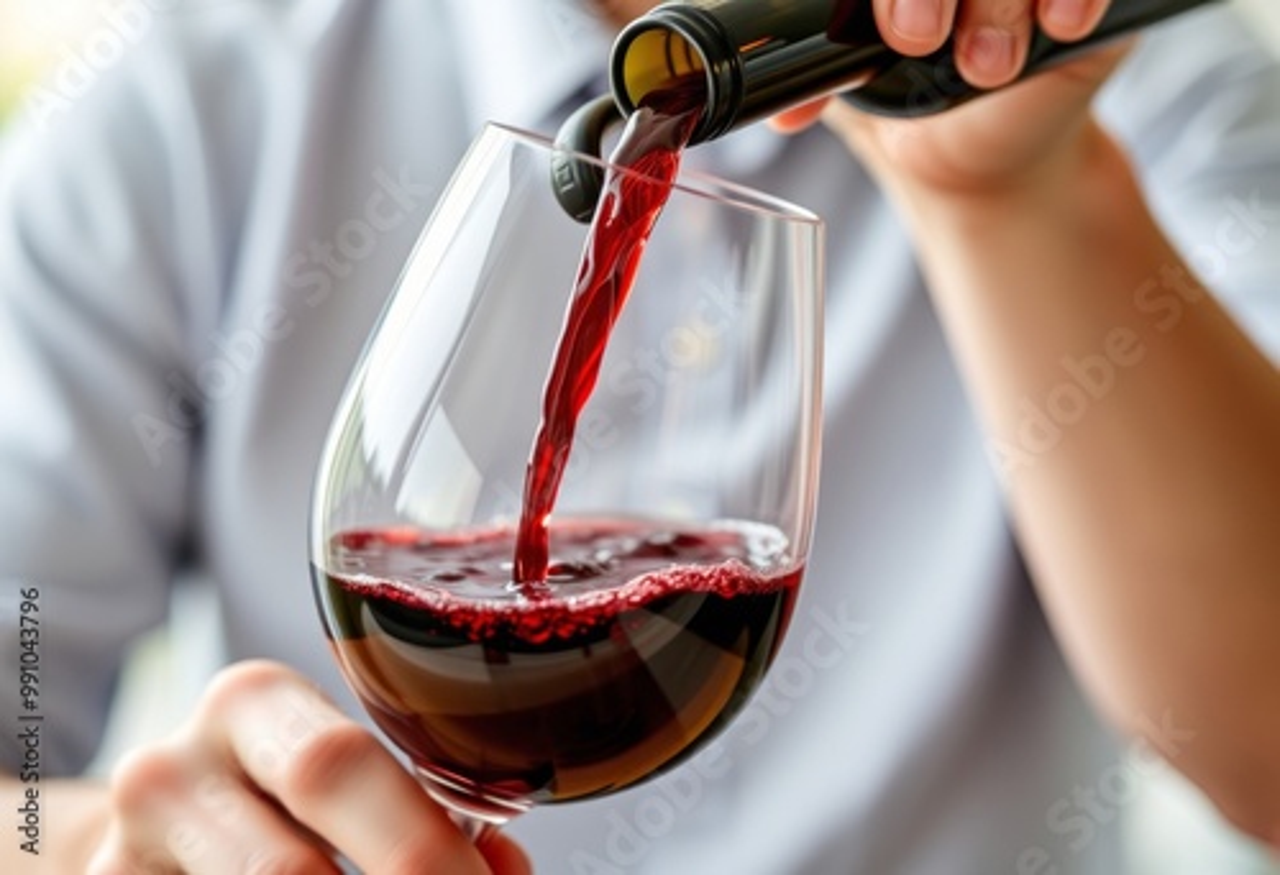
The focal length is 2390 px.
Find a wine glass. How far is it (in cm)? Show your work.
Pixel: (618, 495)
Opposite edges: (469, 832), (659, 182)
Size in pixels = sqrt((659 - 469)^2 + (832 - 182)^2) = 677 px
Physical size ≈ 12.5 cm
Distance from the camera = focal length * physical size / size in pixels = 2390 * 12.5 / 677 = 44.1 cm
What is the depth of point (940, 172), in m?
0.625
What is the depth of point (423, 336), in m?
0.433
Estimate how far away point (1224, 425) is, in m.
0.667
